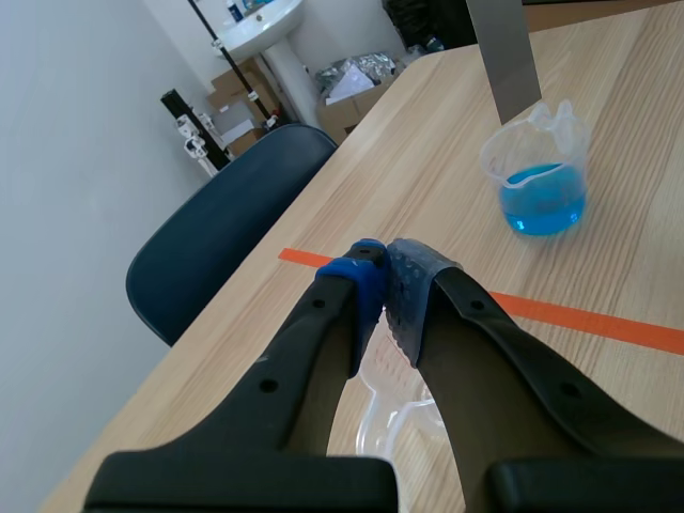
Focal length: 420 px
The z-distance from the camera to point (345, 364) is 10.3 centimeters.
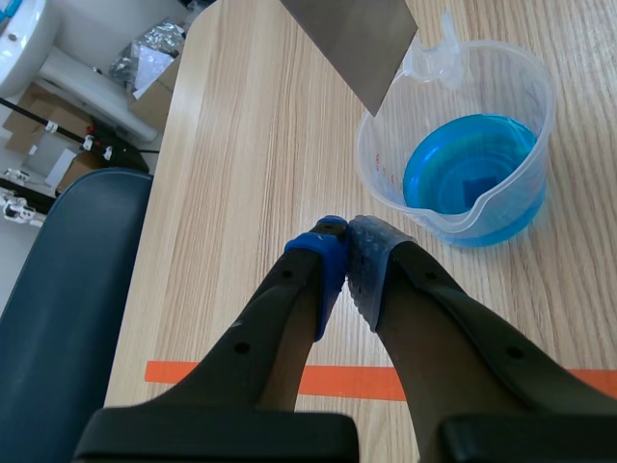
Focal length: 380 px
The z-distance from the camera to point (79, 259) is 47.4 centimeters.
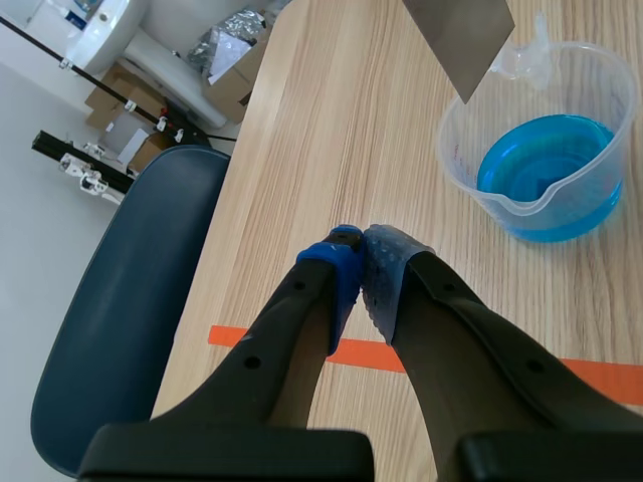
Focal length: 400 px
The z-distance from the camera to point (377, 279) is 11.8 centimeters.
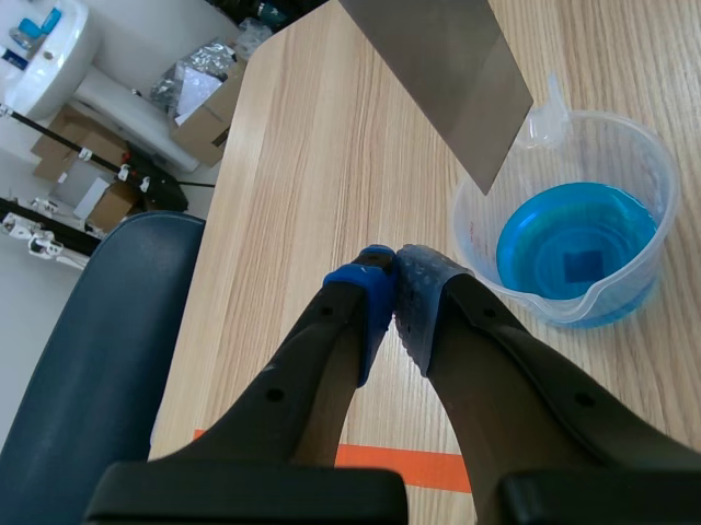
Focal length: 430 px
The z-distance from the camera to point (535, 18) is 35.0 centimeters.
